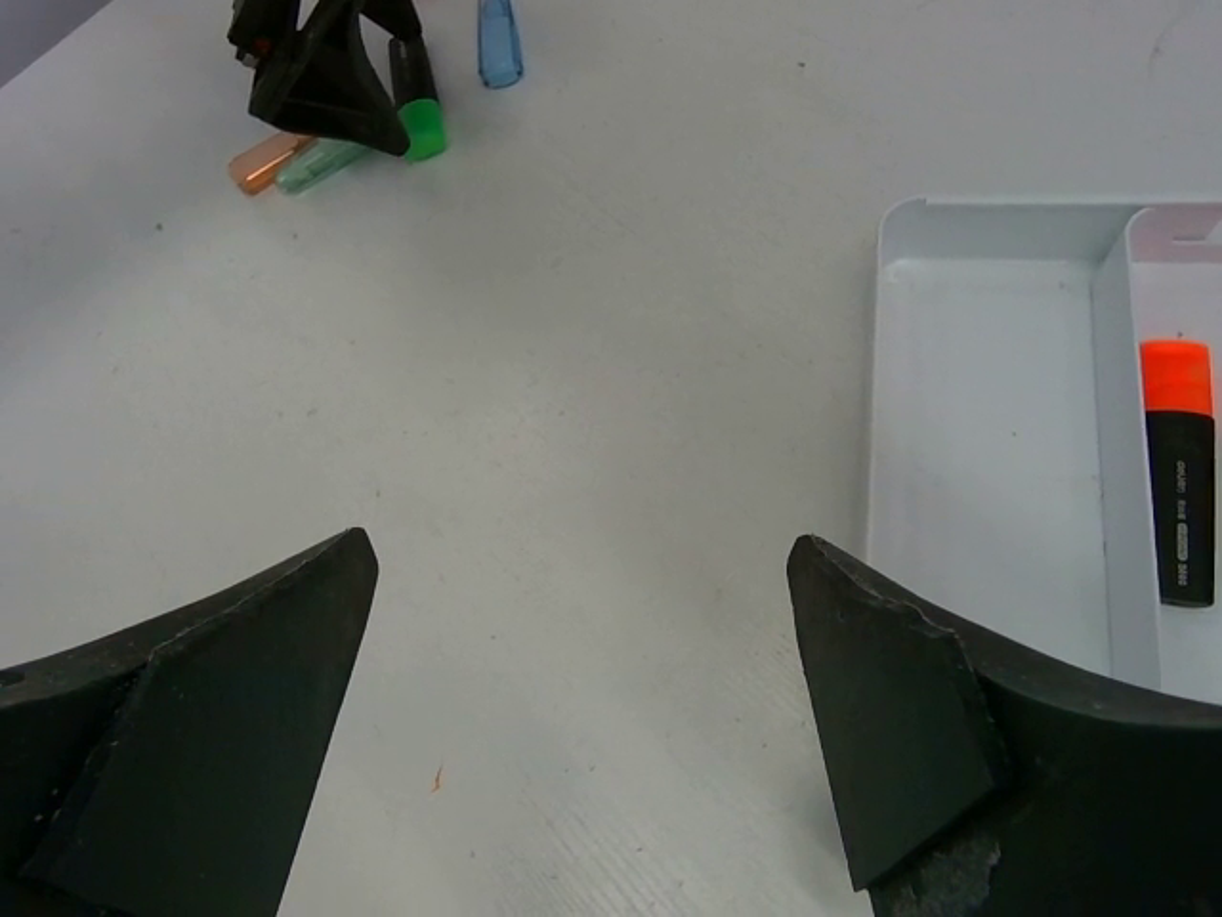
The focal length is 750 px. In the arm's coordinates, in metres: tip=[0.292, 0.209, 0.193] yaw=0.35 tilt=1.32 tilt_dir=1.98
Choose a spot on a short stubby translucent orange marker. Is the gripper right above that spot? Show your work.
Short stubby translucent orange marker: pixel (1177, 373)
Spot straight below the gripper: (684, 687)
Error right in the image ≈ 0.200 m
Error up in the image ≈ 0.109 m
Image right, in the arm's axes = (cos(yaw), sin(yaw)) = (cos(0.35), sin(0.35)) = (0.939, 0.343)
Image up, in the arm's axes = (-sin(yaw), cos(yaw)) = (-0.343, 0.939)
Move = error right × image right + error up × image up = 0.200 × (0.939, 0.343) + 0.109 × (-0.343, 0.939) = (0.150, 0.171) m
Target = tip + move = (0.292, 0.209) + (0.150, 0.171) = (0.442, 0.380) m
Length of the move = √(0.150² + 0.171²) = 0.227 m
Lined up (within 0.02 m)? 0.227 ≥ 0.02, so no
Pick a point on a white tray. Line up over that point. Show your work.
White tray: pixel (1016, 306)
Spot straight below the gripper: (684, 687)
Error right in the image ≈ 0.156 m
Error up in the image ≈ 0.160 m
Image right, in the arm's axes = (cos(yaw), sin(yaw)) = (cos(0.35), sin(0.35)) = (0.939, 0.343)
Image up, in the arm's axes = (-sin(yaw), cos(yaw)) = (-0.343, 0.939)
Move = error right × image right + error up × image up = 0.156 × (0.939, 0.343) + 0.160 × (-0.343, 0.939) = (0.092, 0.204) m
Target = tip + move = (0.292, 0.209) + (0.092, 0.204) = (0.384, 0.413) m
Length of the move = √(0.092² + 0.204²) = 0.224 m
Lined up already (within 0.02 m)? 0.224 ≥ 0.02, so no
